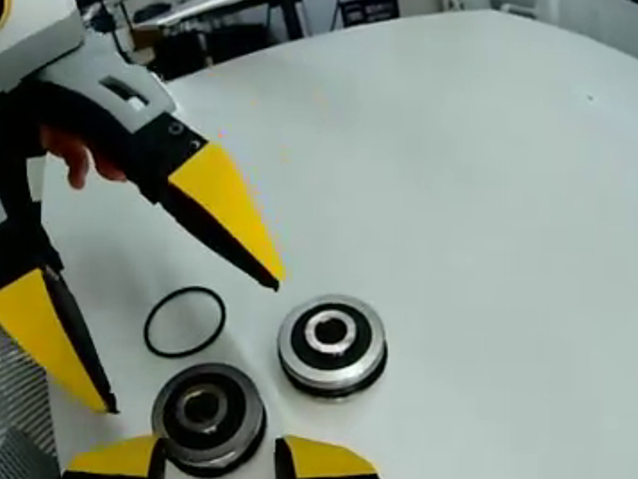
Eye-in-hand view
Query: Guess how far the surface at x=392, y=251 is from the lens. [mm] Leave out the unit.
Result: 201
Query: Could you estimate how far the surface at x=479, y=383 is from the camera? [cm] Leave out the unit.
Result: 13.9
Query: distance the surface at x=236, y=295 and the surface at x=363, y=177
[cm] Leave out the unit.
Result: 12.3
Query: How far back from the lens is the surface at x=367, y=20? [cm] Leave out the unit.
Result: 192.1
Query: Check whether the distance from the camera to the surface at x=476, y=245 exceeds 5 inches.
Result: Yes
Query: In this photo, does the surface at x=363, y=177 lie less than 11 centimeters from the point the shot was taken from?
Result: No
